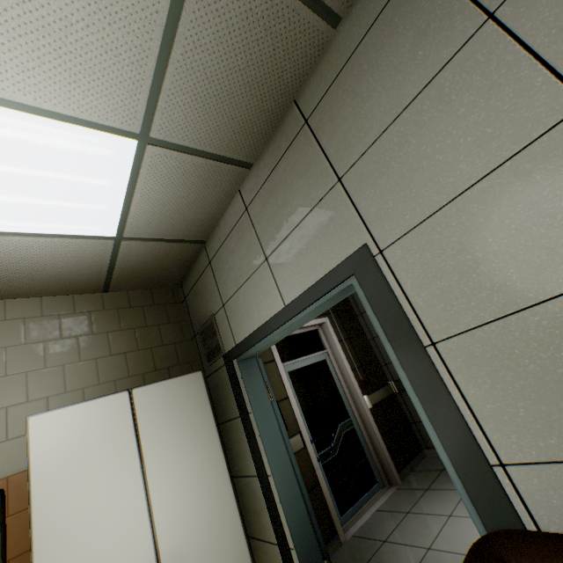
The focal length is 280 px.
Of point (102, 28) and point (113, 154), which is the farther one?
point (113, 154)

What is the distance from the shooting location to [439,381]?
4.02 feet

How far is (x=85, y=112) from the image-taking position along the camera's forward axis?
4.79 ft

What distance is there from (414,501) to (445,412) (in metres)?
3.08

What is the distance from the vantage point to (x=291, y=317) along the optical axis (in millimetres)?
1938

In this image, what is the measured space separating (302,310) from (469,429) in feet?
3.41

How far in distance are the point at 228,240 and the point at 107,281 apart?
4.60ft

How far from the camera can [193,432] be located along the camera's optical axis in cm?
230

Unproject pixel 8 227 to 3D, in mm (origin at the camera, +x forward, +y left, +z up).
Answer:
(1896, 1840, 364)

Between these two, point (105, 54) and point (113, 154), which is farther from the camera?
point (113, 154)

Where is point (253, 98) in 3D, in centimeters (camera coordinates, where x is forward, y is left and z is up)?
(172, 17, 112)

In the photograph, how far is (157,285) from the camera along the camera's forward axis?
10.8 feet

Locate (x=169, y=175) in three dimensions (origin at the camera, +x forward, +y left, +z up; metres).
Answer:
(2.00, 0.79, 0.75)

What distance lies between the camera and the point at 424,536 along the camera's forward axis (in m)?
2.70

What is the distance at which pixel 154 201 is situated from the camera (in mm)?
2152

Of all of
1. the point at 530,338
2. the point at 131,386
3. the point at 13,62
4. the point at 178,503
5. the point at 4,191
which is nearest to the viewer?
the point at 530,338

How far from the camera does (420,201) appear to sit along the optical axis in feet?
4.12

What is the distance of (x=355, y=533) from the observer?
3186mm

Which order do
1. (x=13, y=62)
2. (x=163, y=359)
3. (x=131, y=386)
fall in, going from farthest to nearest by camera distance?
1. (x=163, y=359)
2. (x=131, y=386)
3. (x=13, y=62)

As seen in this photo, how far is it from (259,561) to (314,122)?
11.4 ft

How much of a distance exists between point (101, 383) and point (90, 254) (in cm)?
121

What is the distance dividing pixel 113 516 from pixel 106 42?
104 inches

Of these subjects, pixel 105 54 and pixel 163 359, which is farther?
pixel 163 359
